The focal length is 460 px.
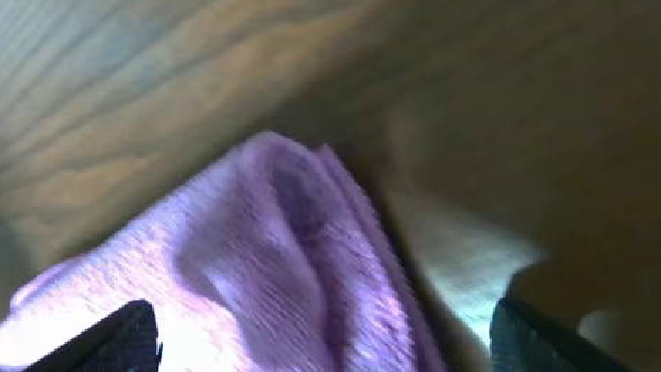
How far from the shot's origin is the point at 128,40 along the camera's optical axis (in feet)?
0.511

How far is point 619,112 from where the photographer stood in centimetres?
8.0

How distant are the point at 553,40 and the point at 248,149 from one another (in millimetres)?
77

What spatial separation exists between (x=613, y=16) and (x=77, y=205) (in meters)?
0.199

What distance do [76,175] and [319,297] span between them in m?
0.133

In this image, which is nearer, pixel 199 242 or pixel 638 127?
pixel 638 127

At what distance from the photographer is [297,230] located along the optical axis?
0.120 m

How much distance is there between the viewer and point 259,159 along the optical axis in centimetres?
12.0

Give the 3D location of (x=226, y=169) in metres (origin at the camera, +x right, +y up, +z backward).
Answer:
(-0.029, 0.005, -0.127)

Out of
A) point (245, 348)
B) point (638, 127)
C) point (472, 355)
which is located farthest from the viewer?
point (245, 348)

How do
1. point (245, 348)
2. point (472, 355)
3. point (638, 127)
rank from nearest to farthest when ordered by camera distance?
1. point (638, 127)
2. point (472, 355)
3. point (245, 348)

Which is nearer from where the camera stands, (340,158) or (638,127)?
(638,127)

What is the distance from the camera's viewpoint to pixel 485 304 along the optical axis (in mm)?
99

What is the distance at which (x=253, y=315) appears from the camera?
124 mm

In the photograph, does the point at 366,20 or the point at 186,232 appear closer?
the point at 366,20

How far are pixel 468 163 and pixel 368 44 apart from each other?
35mm

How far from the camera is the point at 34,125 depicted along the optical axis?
0.680 feet

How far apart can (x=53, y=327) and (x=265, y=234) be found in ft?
0.406

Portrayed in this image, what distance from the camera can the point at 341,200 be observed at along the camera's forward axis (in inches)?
4.38

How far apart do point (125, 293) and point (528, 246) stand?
13.0 cm

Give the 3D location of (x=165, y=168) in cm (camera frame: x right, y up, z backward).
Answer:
(-5.6, 0.6, -15.5)

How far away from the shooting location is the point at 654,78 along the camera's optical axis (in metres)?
0.076

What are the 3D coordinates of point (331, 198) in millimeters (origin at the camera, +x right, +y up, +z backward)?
(0, -3, -113)
